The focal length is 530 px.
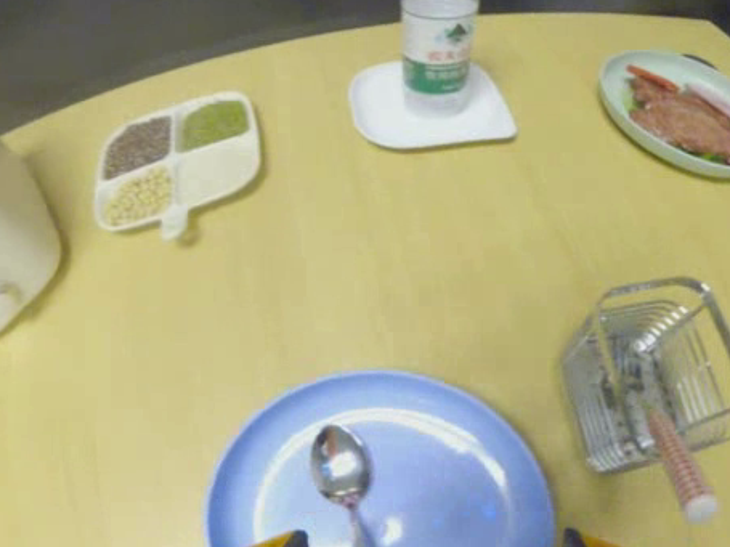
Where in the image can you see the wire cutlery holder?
(660, 372)

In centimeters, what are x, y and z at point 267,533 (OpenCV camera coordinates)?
(-6.7, 17.8, 28.2)

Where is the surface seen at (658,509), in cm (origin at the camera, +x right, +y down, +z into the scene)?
(18.8, 17.4, 27.1)

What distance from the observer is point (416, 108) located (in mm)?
460

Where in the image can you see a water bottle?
(442, 15)

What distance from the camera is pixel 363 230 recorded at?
408 millimetres

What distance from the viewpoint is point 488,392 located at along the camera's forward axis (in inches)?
12.97

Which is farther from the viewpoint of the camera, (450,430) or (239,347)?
(239,347)

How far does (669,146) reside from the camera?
0.405 m

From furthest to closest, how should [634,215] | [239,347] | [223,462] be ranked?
[634,215] → [239,347] → [223,462]

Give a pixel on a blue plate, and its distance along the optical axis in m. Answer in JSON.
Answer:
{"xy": [445, 496], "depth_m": 0.287}

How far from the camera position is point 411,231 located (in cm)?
40.5

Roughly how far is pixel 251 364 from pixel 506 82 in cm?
40.1

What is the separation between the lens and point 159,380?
1.158 ft

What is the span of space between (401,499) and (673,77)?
1.848 ft

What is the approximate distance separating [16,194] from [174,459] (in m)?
0.279

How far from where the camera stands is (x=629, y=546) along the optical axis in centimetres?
26.0

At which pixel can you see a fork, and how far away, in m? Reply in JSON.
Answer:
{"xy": [666, 440], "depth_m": 0.195}

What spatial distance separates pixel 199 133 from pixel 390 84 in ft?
0.625

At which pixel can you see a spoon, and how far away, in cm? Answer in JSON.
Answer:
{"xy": [361, 544], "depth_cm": 27.2}

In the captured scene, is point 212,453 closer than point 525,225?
Yes

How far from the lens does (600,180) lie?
0.425m
